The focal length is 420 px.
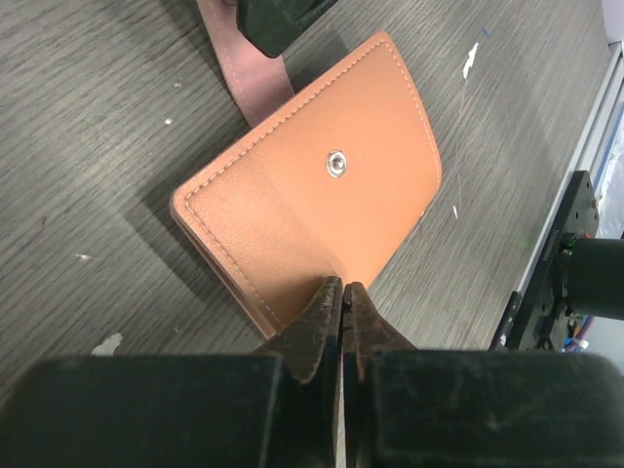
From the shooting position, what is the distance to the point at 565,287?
0.309 m

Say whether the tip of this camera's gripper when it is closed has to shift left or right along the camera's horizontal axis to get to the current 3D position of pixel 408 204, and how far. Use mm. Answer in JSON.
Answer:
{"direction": "right", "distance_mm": 30}

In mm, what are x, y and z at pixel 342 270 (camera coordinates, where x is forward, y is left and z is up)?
(150, -11, -13)

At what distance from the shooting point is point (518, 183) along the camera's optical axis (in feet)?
0.948

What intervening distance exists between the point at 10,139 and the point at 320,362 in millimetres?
90

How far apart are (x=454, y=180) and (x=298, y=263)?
0.440ft

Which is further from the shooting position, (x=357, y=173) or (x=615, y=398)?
(x=357, y=173)

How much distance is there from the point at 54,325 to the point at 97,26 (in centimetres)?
7.8

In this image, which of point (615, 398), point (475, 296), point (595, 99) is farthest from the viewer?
point (595, 99)

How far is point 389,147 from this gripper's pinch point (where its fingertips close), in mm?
56

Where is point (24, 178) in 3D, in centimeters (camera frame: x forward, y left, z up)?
(10.6, 6.9, 1.3)

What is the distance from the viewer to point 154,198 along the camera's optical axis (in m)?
0.126

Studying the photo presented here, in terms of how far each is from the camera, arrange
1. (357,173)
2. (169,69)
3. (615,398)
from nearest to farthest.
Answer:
1. (615,398)
2. (169,69)
3. (357,173)

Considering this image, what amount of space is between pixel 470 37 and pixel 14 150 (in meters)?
0.231

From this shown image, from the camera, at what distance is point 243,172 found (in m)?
0.124

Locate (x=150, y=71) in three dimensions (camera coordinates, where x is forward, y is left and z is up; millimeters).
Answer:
(124, 46, 46)

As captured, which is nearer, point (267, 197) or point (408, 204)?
point (267, 197)

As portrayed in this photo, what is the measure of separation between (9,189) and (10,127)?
15 mm

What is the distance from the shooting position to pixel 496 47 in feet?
0.855

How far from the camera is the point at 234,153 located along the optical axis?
123 millimetres

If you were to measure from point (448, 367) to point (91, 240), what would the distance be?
0.109m

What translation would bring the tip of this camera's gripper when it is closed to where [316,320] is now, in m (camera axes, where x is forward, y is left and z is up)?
(-0.047, 0.009, -0.002)

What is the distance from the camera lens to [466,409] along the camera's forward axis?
31 mm

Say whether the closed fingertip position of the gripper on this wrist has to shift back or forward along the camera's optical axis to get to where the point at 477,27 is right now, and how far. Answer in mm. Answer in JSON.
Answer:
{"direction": "forward", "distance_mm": 95}

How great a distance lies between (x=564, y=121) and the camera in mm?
345

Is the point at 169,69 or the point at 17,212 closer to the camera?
the point at 17,212

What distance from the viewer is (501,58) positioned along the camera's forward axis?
265 mm
